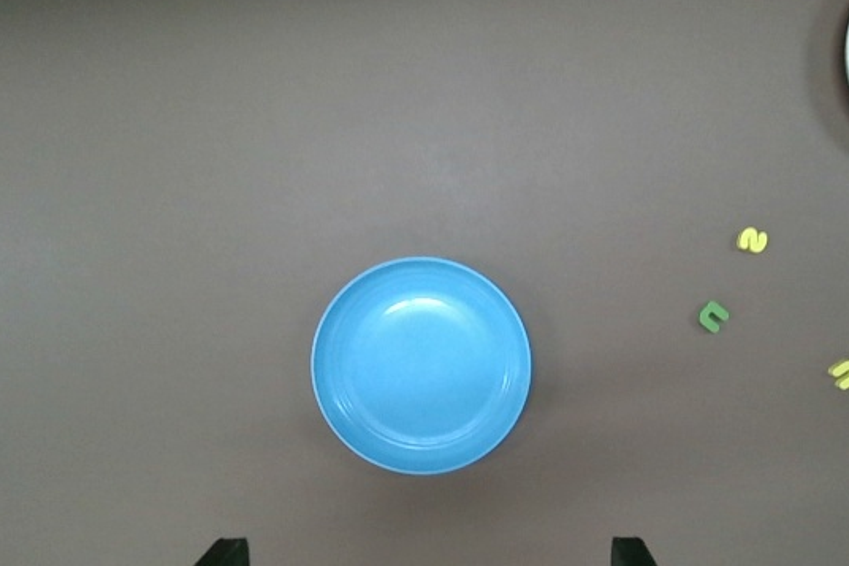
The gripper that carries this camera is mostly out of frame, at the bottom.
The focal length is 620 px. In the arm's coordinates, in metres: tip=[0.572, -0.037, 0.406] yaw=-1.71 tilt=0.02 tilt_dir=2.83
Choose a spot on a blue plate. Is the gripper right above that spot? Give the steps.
Blue plate: pixel (422, 363)
Going straight down, the gripper lands at: (461, 338)
Gap right in the image ≈ -0.037 m
Gap up in the image ≈ -0.023 m
Image right, in the arm's axes = (cos(yaw), sin(yaw)) = (cos(-1.71), sin(-1.71)) = (-0.139, -0.990)
Image up, in the arm's axes = (-sin(yaw), cos(yaw)) = (0.990, -0.139)
Move = gap right × image right + gap up × image up = -0.037 × (-0.139, -0.990) + (-0.023) × (0.990, -0.139) = (-0.018, 0.040) m
Target = tip + move = (0.572, -0.037) + (-0.018, 0.040) = (0.554, 0.003) m
Distance to move = √((-0.018)² + 0.040²) = 0.044 m
Lined up (within 0.02 m)? 0.044 ≥ 0.02, so no
